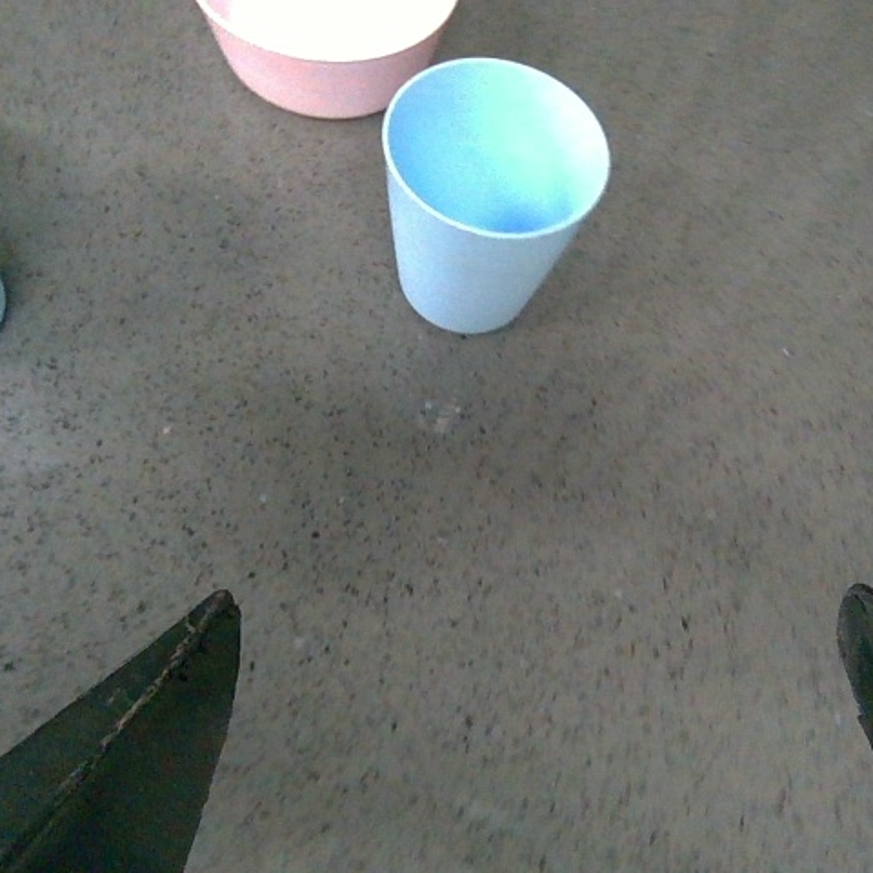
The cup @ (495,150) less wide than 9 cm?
yes
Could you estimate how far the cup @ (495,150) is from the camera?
27.8 cm
